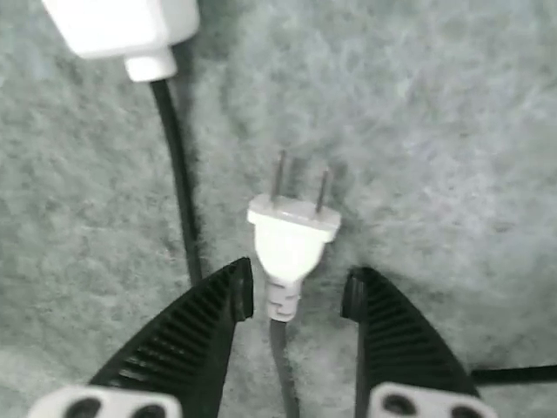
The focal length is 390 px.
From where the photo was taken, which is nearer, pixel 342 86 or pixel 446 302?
pixel 342 86

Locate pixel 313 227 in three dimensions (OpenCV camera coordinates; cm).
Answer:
(0.8, 0.5, 10.9)

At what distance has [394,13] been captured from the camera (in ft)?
0.282

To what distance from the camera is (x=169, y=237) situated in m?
0.136

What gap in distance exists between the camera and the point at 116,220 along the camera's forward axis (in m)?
0.140

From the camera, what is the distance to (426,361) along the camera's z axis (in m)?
0.085

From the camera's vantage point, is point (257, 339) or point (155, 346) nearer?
point (155, 346)

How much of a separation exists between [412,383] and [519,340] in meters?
0.057

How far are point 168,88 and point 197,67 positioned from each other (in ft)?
0.034

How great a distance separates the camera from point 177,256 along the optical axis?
14.0 cm

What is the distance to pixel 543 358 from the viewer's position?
0.118 metres

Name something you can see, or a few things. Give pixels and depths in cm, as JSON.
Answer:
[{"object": "plug", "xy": [291, 233], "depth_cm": 11.2}]

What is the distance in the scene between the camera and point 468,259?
0.110 metres

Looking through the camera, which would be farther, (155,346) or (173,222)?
(173,222)

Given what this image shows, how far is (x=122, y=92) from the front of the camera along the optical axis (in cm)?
11.3

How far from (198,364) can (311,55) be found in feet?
0.251

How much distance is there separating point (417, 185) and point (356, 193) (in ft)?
0.053

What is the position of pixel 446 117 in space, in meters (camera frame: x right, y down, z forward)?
(0.038, -0.022, 0.093)
